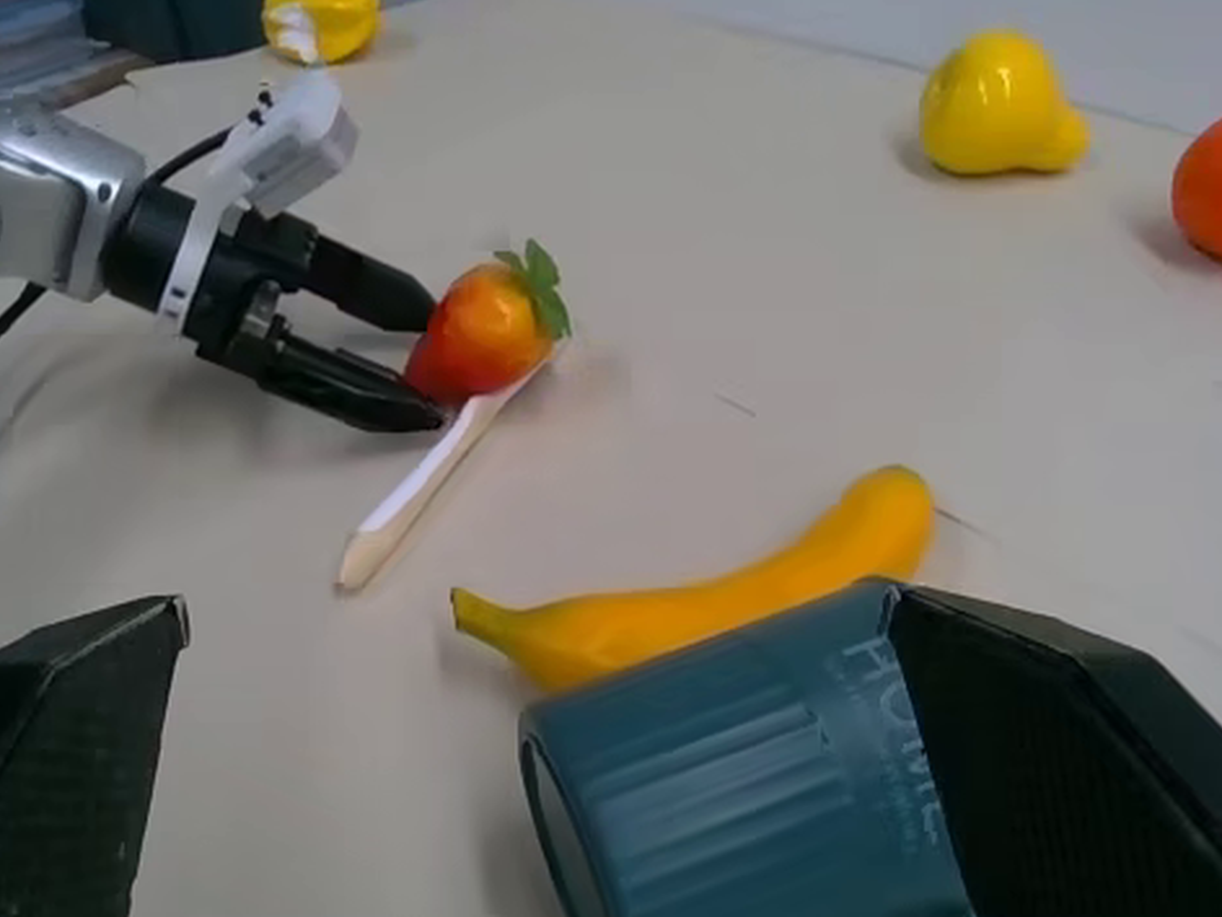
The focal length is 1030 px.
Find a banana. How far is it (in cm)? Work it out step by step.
Pixel: (708, 599)
Endpoints: (490, 644), (936, 518)
Span in the image = sqrt((936 - 490)**2 + (644 - 518)**2) = 463 px
Actual span ~ 14.1 cm
Depth = focal length * actual span / span in the image = 1030 * 14.1 / 463 = 31.4 cm
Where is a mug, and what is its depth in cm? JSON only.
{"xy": [767, 814], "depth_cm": 19.7}
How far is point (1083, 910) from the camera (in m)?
0.07
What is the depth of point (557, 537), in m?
0.36
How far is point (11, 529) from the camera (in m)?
0.39
